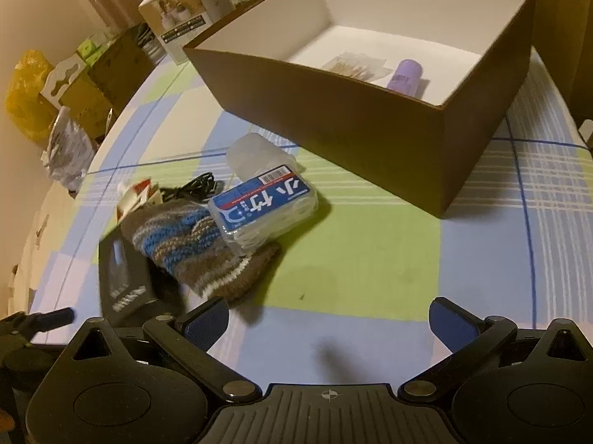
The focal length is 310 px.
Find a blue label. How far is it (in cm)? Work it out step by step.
Pixel: (267, 192)
Edges: (220, 215), (299, 177)
Span in pixels = sqrt((299 - 220)^2 + (215 - 177)^2) = 88 px
Physical span: about 7.5 cm
Distance from the camera = focal length * physical span / span in pixels = 310 * 7.5 / 88 = 26.4 cm
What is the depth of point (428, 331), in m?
0.200
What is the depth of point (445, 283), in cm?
21.3
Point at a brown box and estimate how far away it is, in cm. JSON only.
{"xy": [466, 26], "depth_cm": 29.5}
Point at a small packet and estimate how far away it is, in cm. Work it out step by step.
Pixel: (257, 211)
Edges: (220, 230), (309, 186)
Span in pixels = sqrt((309 - 220)^2 + (230 - 186)^2) = 99 px
Physical span: about 8.2 cm
Distance from the camera = focal length * physical span / span in pixels = 310 * 8.2 / 99 = 25.7 cm
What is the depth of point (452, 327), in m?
0.109
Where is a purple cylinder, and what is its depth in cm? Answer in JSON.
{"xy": [406, 77], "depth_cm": 29.4}
